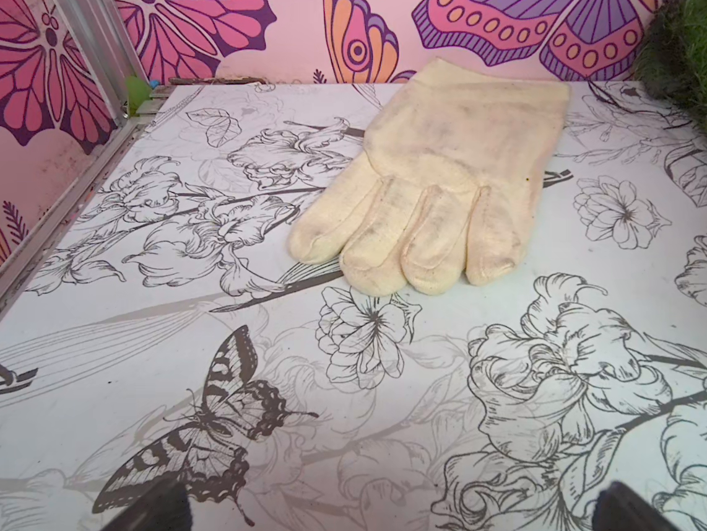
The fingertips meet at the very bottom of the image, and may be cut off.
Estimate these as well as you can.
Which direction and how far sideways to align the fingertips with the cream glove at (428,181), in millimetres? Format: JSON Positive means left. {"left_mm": -24}
